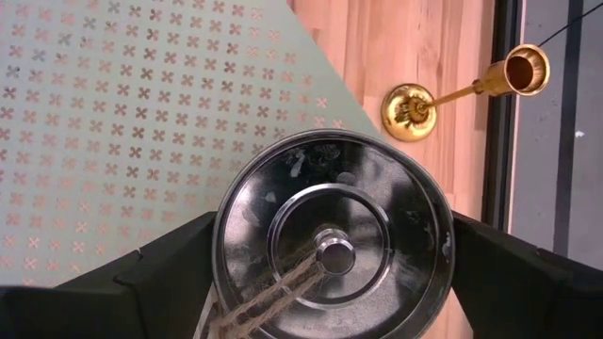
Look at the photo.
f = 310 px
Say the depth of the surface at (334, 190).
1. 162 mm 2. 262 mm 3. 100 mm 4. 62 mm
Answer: 3. 100 mm
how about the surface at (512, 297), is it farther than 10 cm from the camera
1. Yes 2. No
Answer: 2. No
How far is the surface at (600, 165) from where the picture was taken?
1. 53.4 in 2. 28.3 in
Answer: 1. 53.4 in
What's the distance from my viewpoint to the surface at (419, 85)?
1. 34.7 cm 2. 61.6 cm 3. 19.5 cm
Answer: 1. 34.7 cm
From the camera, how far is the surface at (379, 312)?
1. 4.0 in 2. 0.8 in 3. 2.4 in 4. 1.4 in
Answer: 1. 4.0 in
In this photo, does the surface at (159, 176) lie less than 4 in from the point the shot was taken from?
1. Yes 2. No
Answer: 2. No
